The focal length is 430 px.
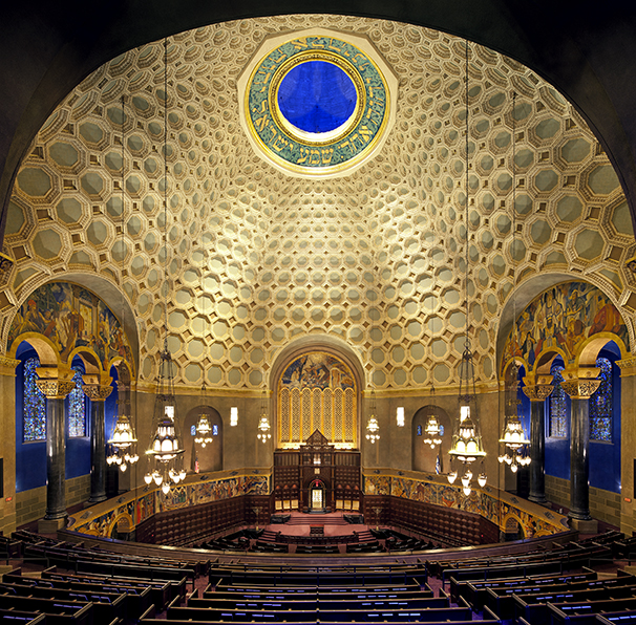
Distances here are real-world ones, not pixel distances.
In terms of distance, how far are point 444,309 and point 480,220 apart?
5969 millimetres

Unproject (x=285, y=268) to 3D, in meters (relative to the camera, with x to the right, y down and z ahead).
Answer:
(-1.86, -2.53, 25.20)

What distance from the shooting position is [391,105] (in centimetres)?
1830

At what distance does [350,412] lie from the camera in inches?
1121

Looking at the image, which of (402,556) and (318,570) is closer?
(318,570)

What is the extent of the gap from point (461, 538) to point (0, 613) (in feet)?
67.3

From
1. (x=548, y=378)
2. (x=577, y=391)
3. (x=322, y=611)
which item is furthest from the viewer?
(x=548, y=378)

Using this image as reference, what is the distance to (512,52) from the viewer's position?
4848 millimetres

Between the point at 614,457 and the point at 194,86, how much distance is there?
22.4 meters

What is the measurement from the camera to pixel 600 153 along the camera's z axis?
12.6m

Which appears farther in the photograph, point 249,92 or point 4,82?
point 249,92

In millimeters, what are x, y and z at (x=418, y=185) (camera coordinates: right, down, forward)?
(4722, -6007, 20406)

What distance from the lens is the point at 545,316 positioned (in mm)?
17891

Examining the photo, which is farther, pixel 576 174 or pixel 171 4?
pixel 576 174

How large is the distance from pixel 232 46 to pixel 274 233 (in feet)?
32.0

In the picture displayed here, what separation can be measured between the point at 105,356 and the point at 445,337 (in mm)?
16847

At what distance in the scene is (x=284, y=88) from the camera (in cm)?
2017

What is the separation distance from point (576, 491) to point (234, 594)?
12.8 m

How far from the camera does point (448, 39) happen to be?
14180 millimetres

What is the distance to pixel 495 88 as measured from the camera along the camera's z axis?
565 inches

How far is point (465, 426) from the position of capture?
1002cm

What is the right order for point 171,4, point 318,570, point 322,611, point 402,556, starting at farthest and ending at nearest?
1. point 402,556
2. point 318,570
3. point 322,611
4. point 171,4

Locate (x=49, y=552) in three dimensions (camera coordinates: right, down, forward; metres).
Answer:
(-6.97, 6.23, 11.26)
